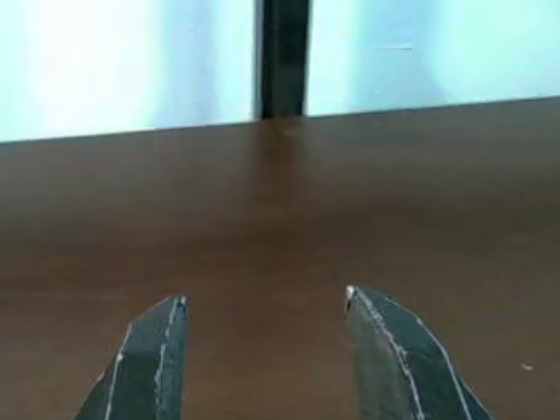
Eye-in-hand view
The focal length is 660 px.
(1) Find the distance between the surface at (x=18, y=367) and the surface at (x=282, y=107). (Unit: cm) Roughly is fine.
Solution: 45 centimeters
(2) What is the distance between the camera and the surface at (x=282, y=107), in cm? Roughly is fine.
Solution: 70 centimeters
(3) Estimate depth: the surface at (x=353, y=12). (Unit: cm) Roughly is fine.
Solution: 89 centimeters
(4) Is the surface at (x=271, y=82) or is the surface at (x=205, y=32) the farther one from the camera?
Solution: The surface at (x=205, y=32)
